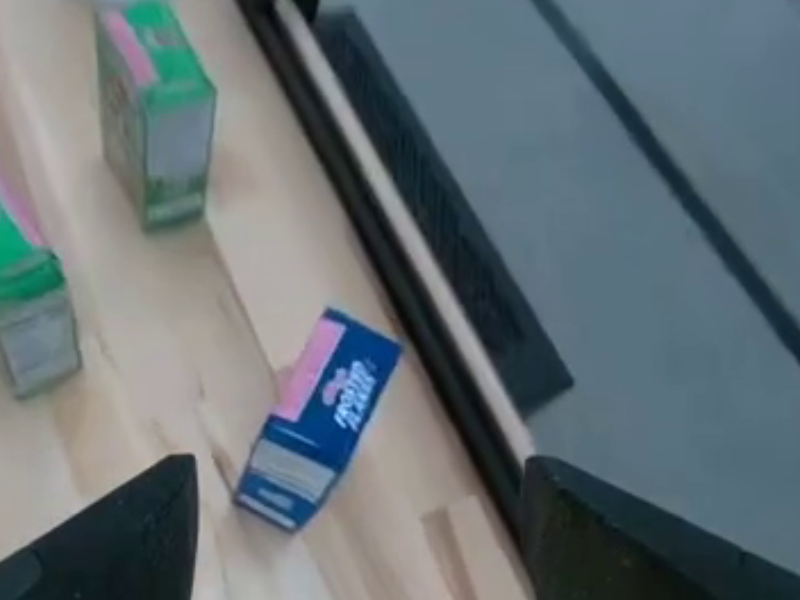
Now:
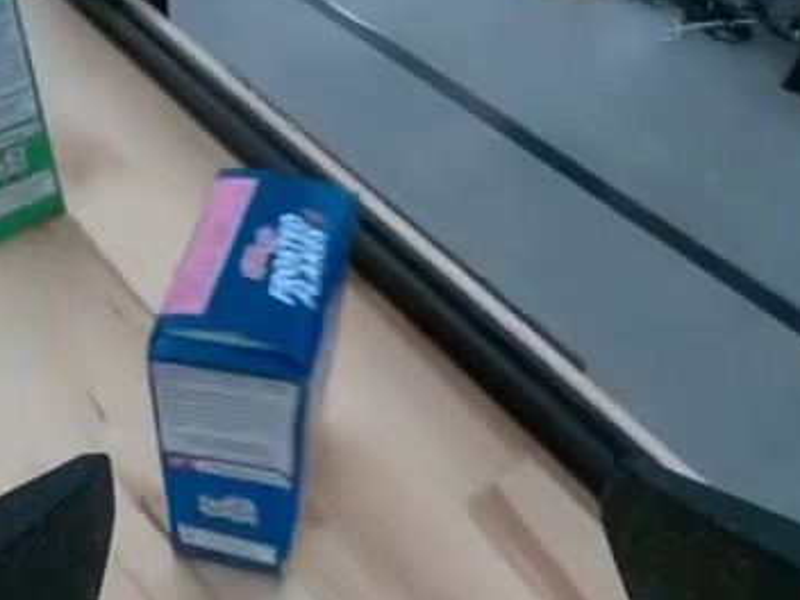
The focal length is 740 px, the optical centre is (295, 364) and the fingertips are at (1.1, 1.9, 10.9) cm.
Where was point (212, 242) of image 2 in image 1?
[310, 370]
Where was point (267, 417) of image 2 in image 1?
[315, 473]
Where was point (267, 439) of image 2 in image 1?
[311, 480]
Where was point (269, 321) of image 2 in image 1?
[329, 437]
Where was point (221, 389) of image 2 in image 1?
[293, 457]
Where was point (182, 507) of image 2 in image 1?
[248, 489]
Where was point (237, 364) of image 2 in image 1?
[307, 454]
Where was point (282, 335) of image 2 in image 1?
[335, 448]
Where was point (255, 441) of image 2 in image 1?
[304, 479]
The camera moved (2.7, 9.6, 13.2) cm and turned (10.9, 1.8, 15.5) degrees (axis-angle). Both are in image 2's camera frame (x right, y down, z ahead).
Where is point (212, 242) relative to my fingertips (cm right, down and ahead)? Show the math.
In image 1: (310, 370)
Lens distortion: small
Corrected for the turn = (310, 370) rotated by (-10.9, -1.8, -15.5) degrees = (307, 510)
Shift in y = 510 - 242 = 268 px
Pixels from centre = 510 - 364 = 146 px
Depth = (focal length * move down - pixels from centre * move ahead) / shift = (740 * 9.6 - 146 * 13.2) / 268 = (7104 - 1927.2) / 268 = 5176.8 / 268 = 19.3 cm
Right of the camera = (x - centre x) * depth / focal length = (212 - 295) * 19.3 / 740 = -2.2 cm
Down from the camera = (y - centre y) * depth / focal length = (242 - 364) * 19.3 / 740 = -3.2 cm
Offset = (right, down, depth) - fingertips = (-2.2, -3.2, 19.3) - (1.1, 1.9, 10.9) = (-3.3, -5.1, 8.4) cm
Between the fingers? no
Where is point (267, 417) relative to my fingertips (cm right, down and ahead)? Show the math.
In image 1: (315, 473)
Lens distortion: small
Corrected for the turn = (315, 473) rotated by (-10.9, -1.8, -15.5) degrees = (342, 614)
Shift in y = 614 - 417 = 197 px
Pixels from centre = 614 - 364 = 250 px
Depth = (focal length * move down - pixels from centre * move ahead) / shift = (740 * 9.6 - 250 * 13.2) / 197 = (7104 - 3300) / 197 = 3804 / 197 = 19.3 cm
Right of the camera = (x - centre x) * depth / focal length = (267 - 295) * 19.3 / 740 = -0.7 cm
Down from the camera = (y - centre y) * depth / focal length = (417 - 364) * 19.3 / 740 = 1.4 cm
Offset = (right, down, depth) - fingertips = (-0.7, 1.4, 19.3) - (1.1, 1.9, 10.9) = (-1.8, -0.5, 8.4) cm
Between the fingers? no
